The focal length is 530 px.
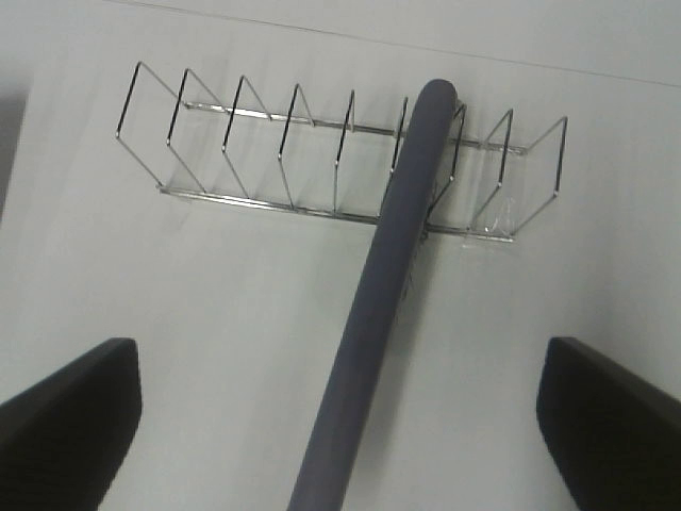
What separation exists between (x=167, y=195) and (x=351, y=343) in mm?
221

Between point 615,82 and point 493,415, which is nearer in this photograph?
point 493,415

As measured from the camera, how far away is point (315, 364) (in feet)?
1.373

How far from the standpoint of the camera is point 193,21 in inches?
18.80

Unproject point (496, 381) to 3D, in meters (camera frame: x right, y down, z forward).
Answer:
(0.120, 0.112, 0.414)

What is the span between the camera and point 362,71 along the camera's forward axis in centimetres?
46.6

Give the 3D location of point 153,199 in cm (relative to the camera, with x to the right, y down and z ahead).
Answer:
(-15.6, -3.1, 44.7)

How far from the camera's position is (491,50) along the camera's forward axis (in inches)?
18.35

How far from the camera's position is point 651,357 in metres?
0.415

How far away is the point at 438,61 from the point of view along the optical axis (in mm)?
466

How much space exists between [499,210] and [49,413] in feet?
1.312

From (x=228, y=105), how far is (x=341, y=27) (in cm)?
12.2

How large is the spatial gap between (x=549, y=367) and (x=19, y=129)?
1.589ft

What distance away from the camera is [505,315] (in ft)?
1.389

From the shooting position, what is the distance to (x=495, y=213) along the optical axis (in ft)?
1.441

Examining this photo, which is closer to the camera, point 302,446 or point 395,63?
point 302,446
